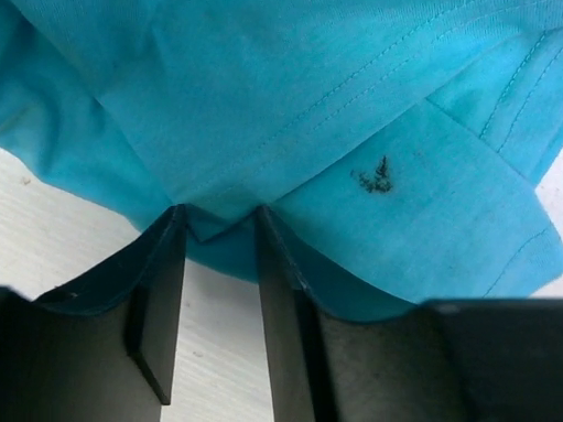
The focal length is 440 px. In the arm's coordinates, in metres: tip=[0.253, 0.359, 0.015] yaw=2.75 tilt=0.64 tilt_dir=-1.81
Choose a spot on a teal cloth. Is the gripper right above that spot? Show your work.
Teal cloth: pixel (340, 61)
Spot straight below the gripper: (219, 216)
Error right in the picture ≈ 0.037 m
Error up in the picture ≈ 0.052 m
Picture right, in the arm's axes = (cos(yaw), sin(yaw)) = (cos(2.75), sin(2.75)) = (-0.924, 0.382)
Picture up, in the arm's axes = (-sin(yaw), cos(yaw)) = (-0.382, -0.924)
Move = error right × picture right + error up × picture up = 0.037 × (-0.924, 0.382) + 0.052 × (-0.382, -0.924) = (-0.054, -0.034) m
New position = tip + move = (0.253, 0.359) + (-0.054, -0.034) = (0.199, 0.325) m
Length of the move = √((-0.054)² + (-0.034)²) = 0.064 m
Lined up (within 0.02 m)? 0.064 ≥ 0.02, so no
